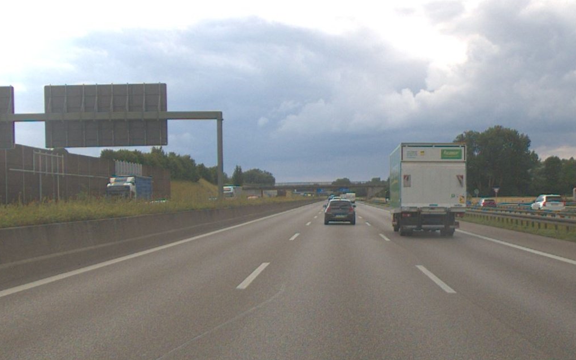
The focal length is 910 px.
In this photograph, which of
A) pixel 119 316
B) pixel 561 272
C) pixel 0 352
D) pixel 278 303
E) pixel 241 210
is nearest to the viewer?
pixel 0 352

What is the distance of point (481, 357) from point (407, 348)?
31.9 inches

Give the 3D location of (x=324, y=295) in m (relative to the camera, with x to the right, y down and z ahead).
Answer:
(0.58, 1.70, 14.08)

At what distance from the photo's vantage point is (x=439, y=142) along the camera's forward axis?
110ft

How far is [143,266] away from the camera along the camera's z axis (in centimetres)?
2038

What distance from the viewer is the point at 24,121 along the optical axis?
66607 millimetres

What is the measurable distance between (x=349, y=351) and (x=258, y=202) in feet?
212

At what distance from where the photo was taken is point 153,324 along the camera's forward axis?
11028mm

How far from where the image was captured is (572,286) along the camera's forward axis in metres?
15.3

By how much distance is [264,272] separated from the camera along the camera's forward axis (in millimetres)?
18348

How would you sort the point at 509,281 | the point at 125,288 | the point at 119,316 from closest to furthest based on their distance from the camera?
the point at 119,316, the point at 125,288, the point at 509,281

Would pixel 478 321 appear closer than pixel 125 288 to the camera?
Yes

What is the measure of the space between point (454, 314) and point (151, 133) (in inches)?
2230

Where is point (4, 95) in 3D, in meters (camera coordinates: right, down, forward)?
(-20.39, -5.82, 67.56)

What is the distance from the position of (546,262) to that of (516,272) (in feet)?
9.89

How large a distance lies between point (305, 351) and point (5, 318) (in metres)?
4.62

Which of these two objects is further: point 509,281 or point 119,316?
point 509,281

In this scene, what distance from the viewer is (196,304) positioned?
1288 cm

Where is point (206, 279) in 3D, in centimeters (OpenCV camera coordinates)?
(-147, 174, 1683)

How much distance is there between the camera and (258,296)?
13962mm

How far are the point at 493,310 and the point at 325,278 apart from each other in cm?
532

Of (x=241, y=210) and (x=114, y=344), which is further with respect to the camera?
(x=241, y=210)

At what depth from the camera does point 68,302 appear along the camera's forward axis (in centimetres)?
1355
